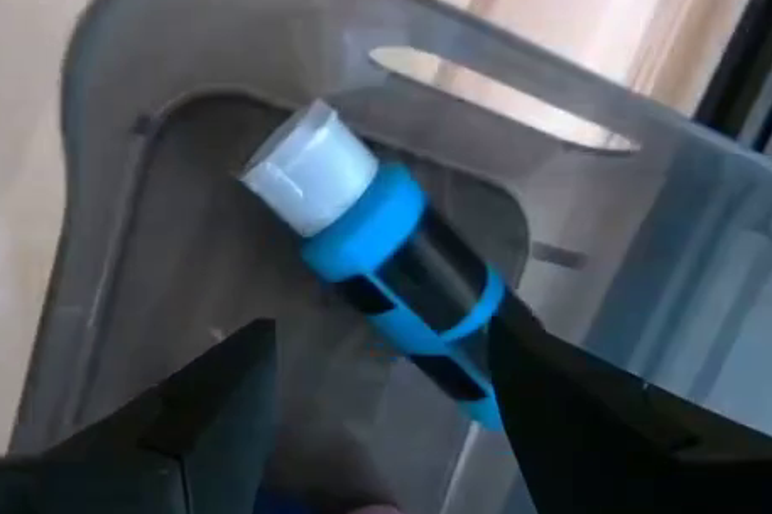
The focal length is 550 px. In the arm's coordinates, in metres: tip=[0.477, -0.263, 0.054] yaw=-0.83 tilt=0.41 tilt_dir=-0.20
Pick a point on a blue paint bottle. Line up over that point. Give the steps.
Blue paint bottle: pixel (394, 259)
Where the gripper would land: (353, 309)
Error right in the picture ≈ 0.007 m
Error up in the picture ≈ 0.012 m
Picture right, in the arm's axes = (cos(yaw), sin(yaw)) = (cos(-0.83), sin(-0.83)) = (0.675, -0.738)
Picture up, in the arm's axes = (-sin(yaw), cos(yaw)) = (0.738, 0.675)
Move = error right × picture right + error up × picture up = 0.007 × (0.675, -0.738) + 0.012 × (0.738, 0.675) = (0.014, 0.003) m
New position = tip + move = (0.477, -0.263) + (0.014, 0.003) = (0.491, -0.260) m
Distance to move = √(0.014² + 0.003²) = 0.014 m
Lined up already (within 0.02 m)? 0.014 < 0.02, so yes
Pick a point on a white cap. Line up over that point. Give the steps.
White cap: pixel (313, 166)
Where the gripper would land: (353, 309)
Error right in the picture ≈ -0.011 m
Error up in the picture ≈ 0.033 m
Picture right, in the arm's axes = (cos(yaw), sin(yaw)) = (cos(-0.83), sin(-0.83)) = (0.675, -0.738)
Picture up, in the arm's axes = (-sin(yaw), cos(yaw)) = (0.738, 0.675)
Move = error right × picture right + error up × picture up = -0.011 × (0.675, -0.738) + 0.033 × (0.738, 0.675) = (0.017, 0.030) m
New position = tip + move = (0.477, -0.263) + (0.017, 0.030) = (0.494, -0.233) m
Distance to move = √(0.017² + 0.030²) = 0.034 m
Lined up already (within 0.02 m)? 0.034 ≥ 0.02, so no
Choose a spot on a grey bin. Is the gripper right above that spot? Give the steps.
Grey bin: pixel (233, 29)
Where the gripper would land: (353, 309)
Error right in the picture ≈ -0.023 m
Error up in the picture ≈ 0.068 m
Picture right, in the arm's axes = (cos(yaw), sin(yaw)) = (cos(-0.83), sin(-0.83)) = (0.675, -0.738)
Picture up, in the arm's axes = (-sin(yaw), cos(yaw)) = (0.738, 0.675)
Move = error right × picture right + error up × picture up = -0.023 × (0.675, -0.738) + 0.068 × (0.738, 0.675) = (0.035, 0.063) m
New position = tip + move = (0.477, -0.263) + (0.035, 0.063) = (0.512, -0.200) m
Distance to move = √(0.035² + 0.063²) = 0.072 m
Lined up (within 0.02 m)? 0.072 ≥ 0.02, so no
